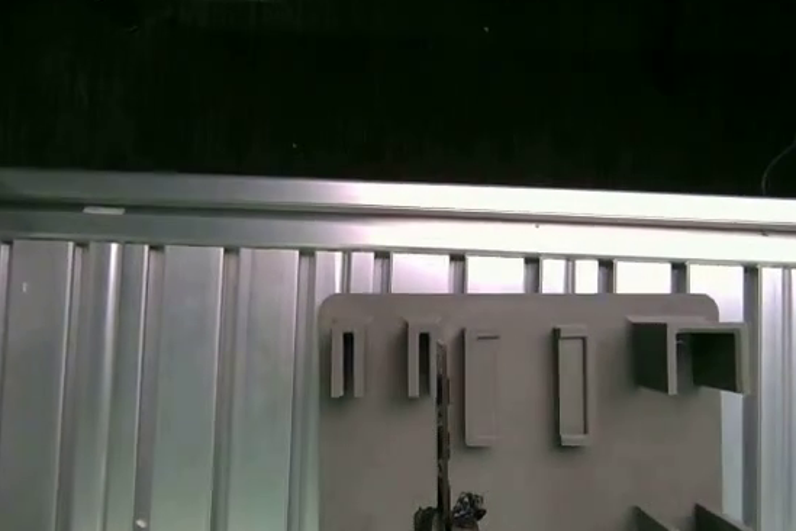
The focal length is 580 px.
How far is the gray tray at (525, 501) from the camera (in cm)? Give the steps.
Physical span ≈ 20.5 cm
Edge pixels: (321, 449), (719, 449)
Apparent span = 719 − 321 = 398 px
Depth = focal length × physical span / apparent span = 580 × 20.5 / 398 = 29.9 cm
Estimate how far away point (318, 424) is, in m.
0.292
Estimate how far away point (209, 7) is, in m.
1.103
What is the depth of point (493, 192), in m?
0.304
